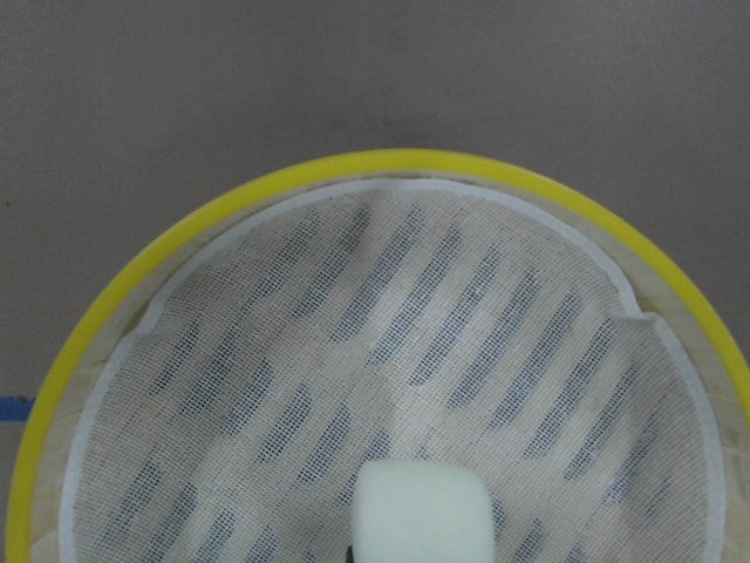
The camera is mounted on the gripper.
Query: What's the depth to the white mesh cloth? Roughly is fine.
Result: 7 in
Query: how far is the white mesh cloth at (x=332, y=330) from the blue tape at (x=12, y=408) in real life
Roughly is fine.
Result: 5 in
